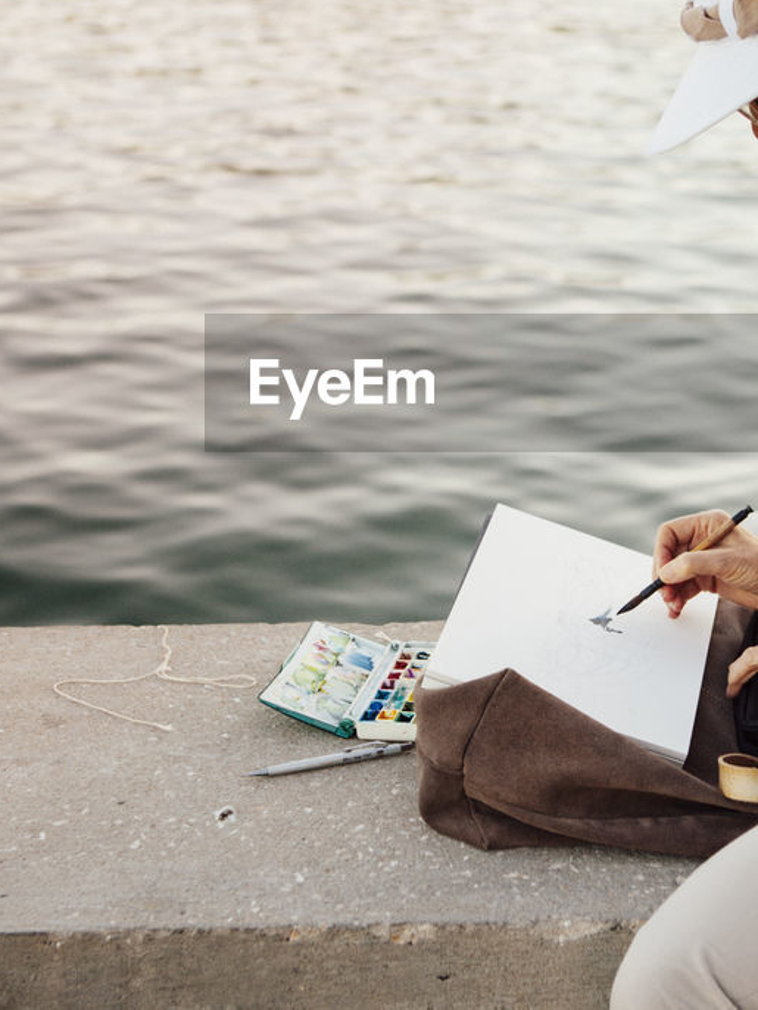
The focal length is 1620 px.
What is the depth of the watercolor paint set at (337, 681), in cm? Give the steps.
Opposite edges: (258, 697), (415, 725)
True size ≈ 25.8 cm
Apparent size = √((415 - 258)² + (725 - 697)²) = 159 px
Distance = focal length × true size / apparent size = 1620 × 25.8 / 159 = 262.9 cm
